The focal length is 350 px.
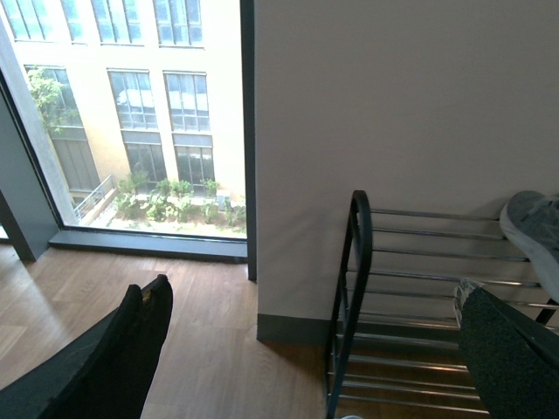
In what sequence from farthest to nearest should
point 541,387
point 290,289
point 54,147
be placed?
point 54,147 → point 290,289 → point 541,387

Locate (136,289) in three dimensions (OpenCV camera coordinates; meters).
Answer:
(-0.037, 0.020, 0.091)

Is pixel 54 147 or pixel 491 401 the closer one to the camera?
pixel 491 401

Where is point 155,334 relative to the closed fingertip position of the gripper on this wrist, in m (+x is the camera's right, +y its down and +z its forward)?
(-0.040, 0.009, -0.015)

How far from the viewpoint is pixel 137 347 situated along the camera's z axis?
78 mm

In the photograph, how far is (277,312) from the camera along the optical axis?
796mm

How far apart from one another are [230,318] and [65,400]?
1.000m

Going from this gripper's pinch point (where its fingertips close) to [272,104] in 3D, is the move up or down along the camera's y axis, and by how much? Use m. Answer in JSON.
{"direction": "up", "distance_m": 0.185}

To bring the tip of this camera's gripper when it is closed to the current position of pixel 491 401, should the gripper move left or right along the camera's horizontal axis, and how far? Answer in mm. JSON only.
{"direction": "right", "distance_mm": 42}

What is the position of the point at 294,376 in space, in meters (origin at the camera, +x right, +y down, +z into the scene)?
(0.038, 0.404, 0.864)

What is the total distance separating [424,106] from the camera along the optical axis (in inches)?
19.59

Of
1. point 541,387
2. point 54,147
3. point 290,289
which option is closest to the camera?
point 541,387

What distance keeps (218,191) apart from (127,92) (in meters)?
0.367

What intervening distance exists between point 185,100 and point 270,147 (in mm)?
449

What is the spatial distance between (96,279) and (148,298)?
1.200m

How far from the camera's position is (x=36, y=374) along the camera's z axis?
62 mm

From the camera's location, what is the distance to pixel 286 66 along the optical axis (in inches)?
19.19

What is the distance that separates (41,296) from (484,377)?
1.271m

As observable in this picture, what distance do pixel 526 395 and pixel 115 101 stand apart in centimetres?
104.6

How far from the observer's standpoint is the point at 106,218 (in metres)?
1.205

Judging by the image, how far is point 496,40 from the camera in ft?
1.452

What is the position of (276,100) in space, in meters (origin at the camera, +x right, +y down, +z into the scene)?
(-0.005, -0.168, 0.517)

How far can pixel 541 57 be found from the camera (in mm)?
447

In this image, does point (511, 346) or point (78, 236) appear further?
point (78, 236)

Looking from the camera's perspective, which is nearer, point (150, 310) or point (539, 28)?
point (150, 310)

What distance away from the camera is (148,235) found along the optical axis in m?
1.255

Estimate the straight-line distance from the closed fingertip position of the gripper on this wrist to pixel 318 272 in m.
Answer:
0.630
